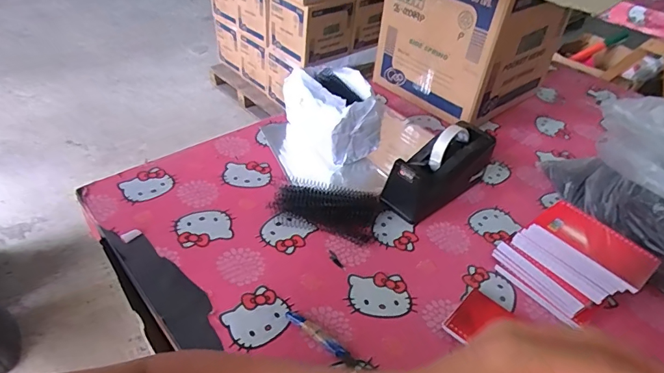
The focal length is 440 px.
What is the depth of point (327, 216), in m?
0.675
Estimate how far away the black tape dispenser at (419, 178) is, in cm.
71.5
